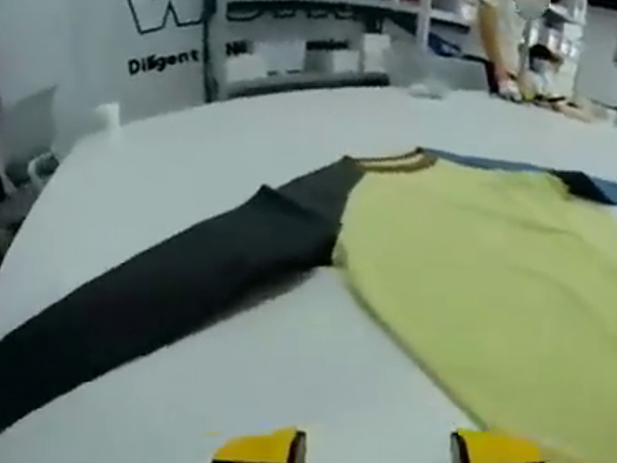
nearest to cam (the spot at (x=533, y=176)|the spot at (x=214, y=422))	spot at (x=214, y=422)
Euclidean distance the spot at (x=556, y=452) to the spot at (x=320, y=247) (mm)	200
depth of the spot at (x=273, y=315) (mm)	214
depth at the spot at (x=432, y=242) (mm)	273
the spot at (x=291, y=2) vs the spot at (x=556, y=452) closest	spot at (x=556, y=452)
